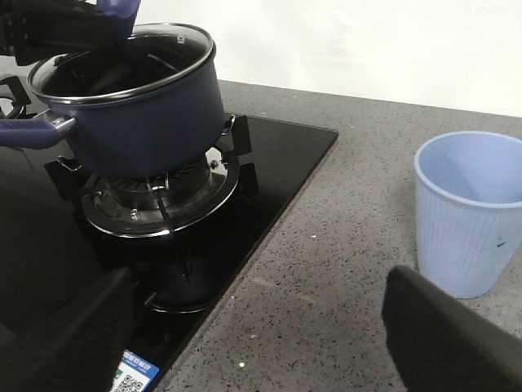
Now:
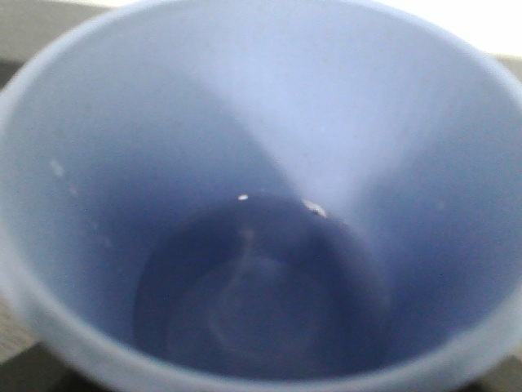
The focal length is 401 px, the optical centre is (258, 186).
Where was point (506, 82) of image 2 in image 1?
out of view
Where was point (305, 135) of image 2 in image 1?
[473, 156]
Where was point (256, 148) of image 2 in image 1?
[452, 161]
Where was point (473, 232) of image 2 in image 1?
out of view
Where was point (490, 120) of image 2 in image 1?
out of view
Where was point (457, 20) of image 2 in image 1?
out of view
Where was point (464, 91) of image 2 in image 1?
out of view
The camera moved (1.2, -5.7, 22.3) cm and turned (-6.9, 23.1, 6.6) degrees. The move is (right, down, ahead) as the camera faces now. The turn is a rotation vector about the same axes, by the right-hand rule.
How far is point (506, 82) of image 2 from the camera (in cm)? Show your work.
In image 1: out of view, so can't triangulate
Depth by eye ≈ 7.2 cm
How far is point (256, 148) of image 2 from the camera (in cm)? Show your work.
In image 1: (452, 161)
Lens distortion: small
Without the rotation = (452, 161) rotated by (6.9, -23.1, -6.6) degrees = (272, 105)
Disparity in y = 105 - 148 = -43 px
Pixels from centre = 105 - 186 = -81 px
Depth = (focal length × move down - pixels from centre × move ahead) / disparity = (401 × (-5.7) - (-81) × 22.3) / (-43) = (-2285.7 - (-1806.3)) / (-43) = -479.4 / (-43) = 11.1 cm
